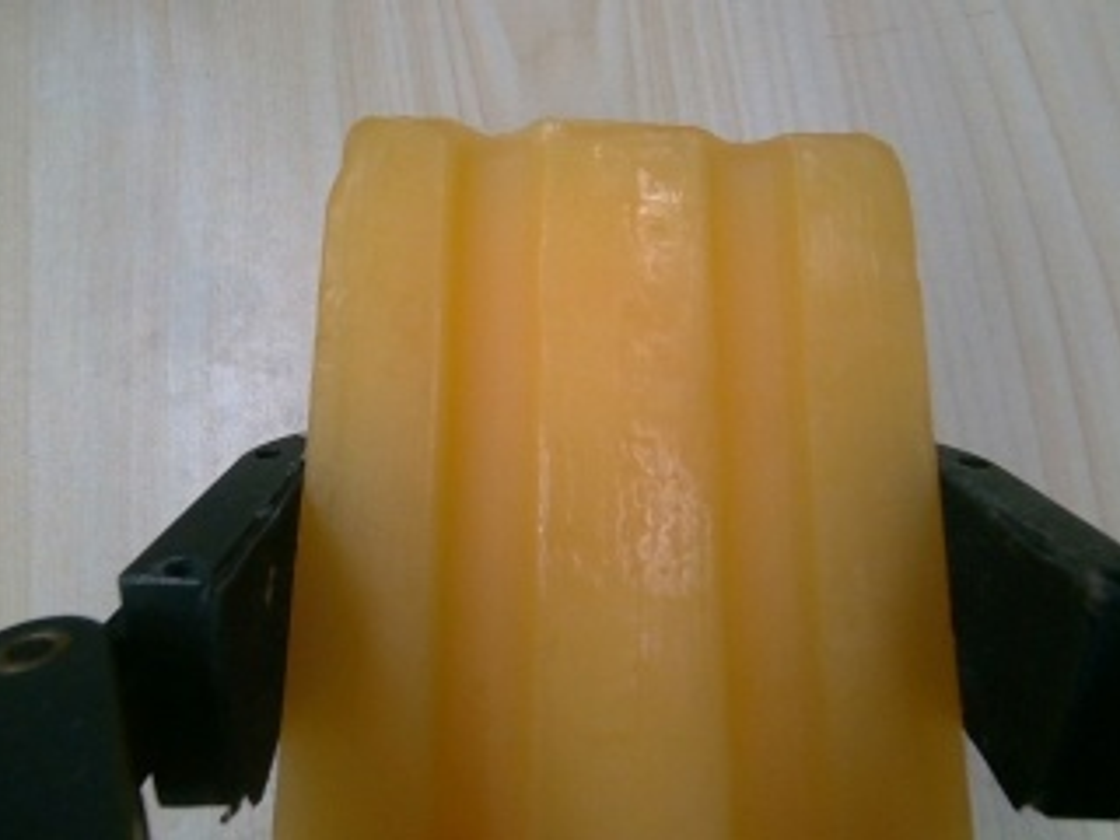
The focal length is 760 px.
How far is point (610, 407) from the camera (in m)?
0.08
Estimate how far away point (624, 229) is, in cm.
8.1
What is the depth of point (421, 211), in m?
0.08
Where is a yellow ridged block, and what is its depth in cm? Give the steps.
Location: (621, 649)
Opposite edges: (309, 479), (936, 479)
Size in the image = 936 − 309 = 627 px
Actual size ≈ 6.5 cm
Depth = focal length × actual size ÷ size in the image = 760 × 6.5 ÷ 627 = 7.9 cm
